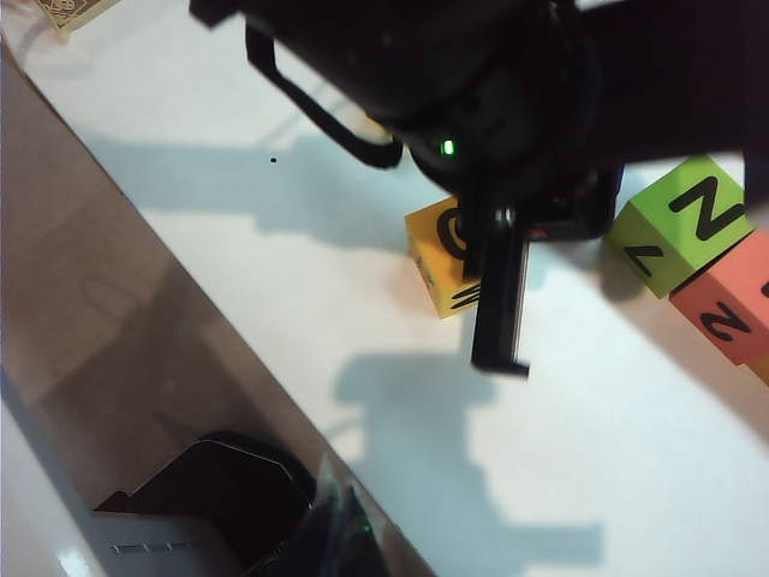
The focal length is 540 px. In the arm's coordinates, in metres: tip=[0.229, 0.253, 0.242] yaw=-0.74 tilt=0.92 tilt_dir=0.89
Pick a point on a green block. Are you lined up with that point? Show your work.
Green block: at (685, 219)
Going straight down, the gripper lands at: (405, 497)
Offset right in the picture ≈ 0.144 m
Offset up in the picture ≈ 0.136 m
Picture right, in the arm's axes = (cos(yaw), sin(yaw)) = (cos(-0.74), sin(-0.74)) = (0.738, -0.674)
Picture up, in the arm's axes = (-sin(yaw), cos(yaw)) = (0.674, 0.738)
Move = offset right × picture right + offset up × picture up = 0.144 × (0.738, -0.674) + 0.136 × (0.674, 0.738) = (0.198, 0.003) m
Target = tip + move = (0.229, 0.253) + (0.198, 0.003) = (0.427, 0.256) m
Length of the move = √(0.198² + 0.003²) = 0.198 m
Lined up (within 0.02 m)? 0.198 ≥ 0.02, so no
